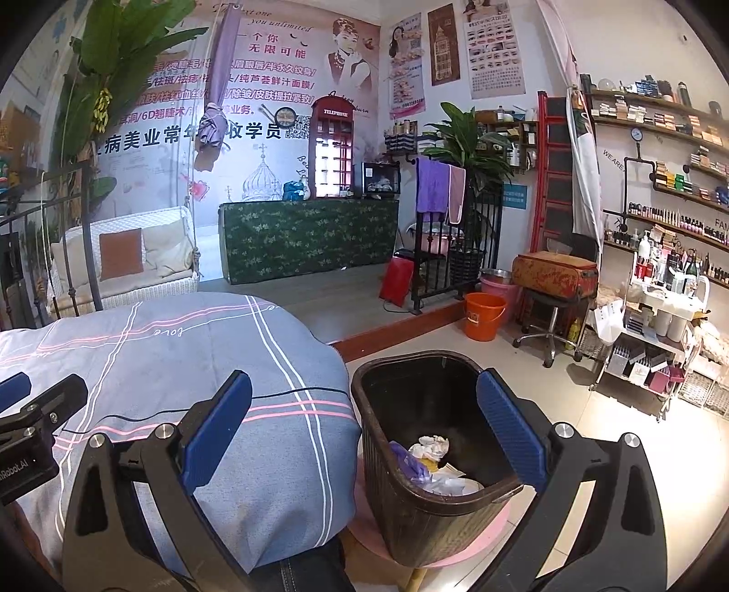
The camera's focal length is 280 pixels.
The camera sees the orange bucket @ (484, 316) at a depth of 167.7cm.
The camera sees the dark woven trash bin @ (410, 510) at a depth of 23.1cm.
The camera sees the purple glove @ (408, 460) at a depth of 40.8cm.
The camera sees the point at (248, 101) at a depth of 220.0cm.
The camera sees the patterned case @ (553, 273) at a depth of 131.1cm.
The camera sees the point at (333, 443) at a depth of 27.6cm.
